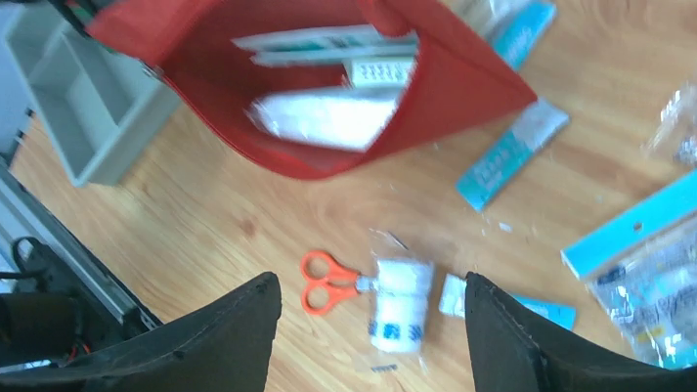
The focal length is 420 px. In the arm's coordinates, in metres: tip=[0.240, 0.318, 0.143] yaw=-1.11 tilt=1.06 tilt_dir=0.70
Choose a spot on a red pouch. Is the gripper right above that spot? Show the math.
Red pouch: pixel (176, 33)
Spot straight below the gripper: (455, 286)
Gap right in the picture ≈ -0.092 m
Gap up in the picture ≈ 0.112 m
Picture right, in the arm's axes = (cos(yaw), sin(yaw)) = (cos(-1.11), sin(-1.11)) = (0.445, -0.896)
Picture up, in the arm's axes = (-sin(yaw), cos(yaw)) = (0.896, 0.445)
Move = gap right · picture right + gap up · picture up = -0.092 · (0.445, -0.896) + 0.112 · (0.896, 0.445) = (0.059, 0.132) m
New position = tip + move = (0.240, 0.318) + (0.059, 0.132) = (0.299, 0.450) m
Length of the move = √(0.059² + 0.132²) = 0.145 m
Lined up (within 0.02 m)? 0.145 ≥ 0.02, so no
